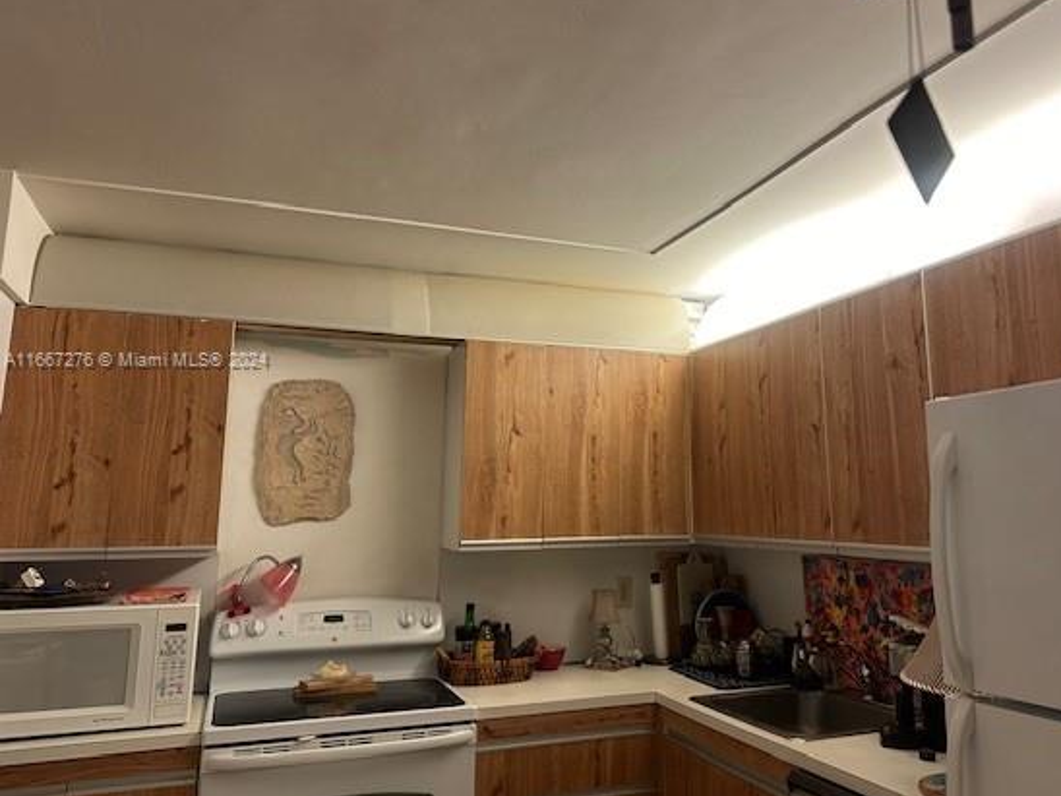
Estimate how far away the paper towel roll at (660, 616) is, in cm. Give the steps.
Edges: (656, 571), (662, 661)
Physical size ≈ 36.6 cm
Size in pixels = √((662 - 656)² + (661 - 571)²) = 90 px
Focal length ≈ 830 px
Distance = focal length × physical size / size in pixels = 830 × 36.6 / 90 = 337.5 cm
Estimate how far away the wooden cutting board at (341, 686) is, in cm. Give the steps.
Edges: (295, 691), (377, 685)
Physical size ≈ 27.4 cm
Size in pixels = √((377 - 295)² + (691 - 685)²) = 82 px
Distance = focal length × physical size / size in pixels = 830 × 27.4 / 82 = 277.3 cm
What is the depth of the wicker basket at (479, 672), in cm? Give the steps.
Edges: (437, 665), (534, 672)
Physical size ≈ 35.0 cm
Size in pixels = √((534 - 437)² + (672 - 665)²) = 97 px
Distance = focal length × physical size / size in pixels = 830 × 35.0 / 97 = 299.5 cm
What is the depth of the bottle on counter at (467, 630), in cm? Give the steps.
Edges: (471, 601), (464, 652)
Physical size ≈ 19.4 cm
Size in pixels = √((471 - 464)² + (652 - 601)²) = 51 px
Distance = focal length × physical size / size in pixels = 830 × 19.4 / 51 = 315.7 cm
